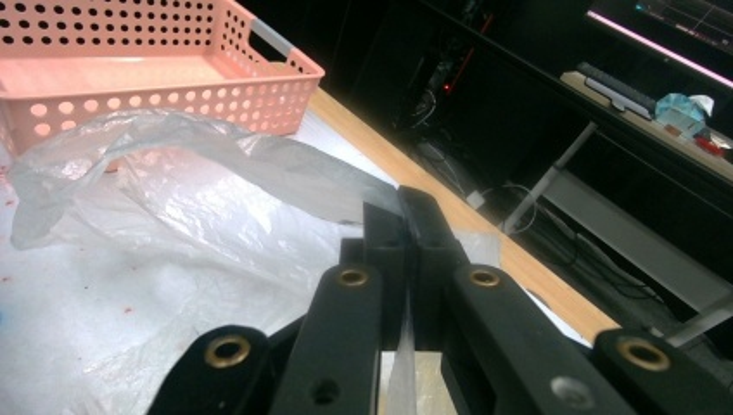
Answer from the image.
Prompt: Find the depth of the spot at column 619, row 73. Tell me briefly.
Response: About 56.9 inches.

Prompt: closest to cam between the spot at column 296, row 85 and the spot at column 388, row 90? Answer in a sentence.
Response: It looks like the spot at column 296, row 85 is nearer.

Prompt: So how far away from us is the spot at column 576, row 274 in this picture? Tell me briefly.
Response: Depth: 66.4 inches.

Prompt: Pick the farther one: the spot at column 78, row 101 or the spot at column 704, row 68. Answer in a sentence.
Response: The spot at column 704, row 68 is more distant.

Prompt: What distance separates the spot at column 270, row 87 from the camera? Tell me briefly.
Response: Approximately 14.7 inches.

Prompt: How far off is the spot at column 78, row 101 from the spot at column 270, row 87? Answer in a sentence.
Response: My estimate is 6.4 inches.

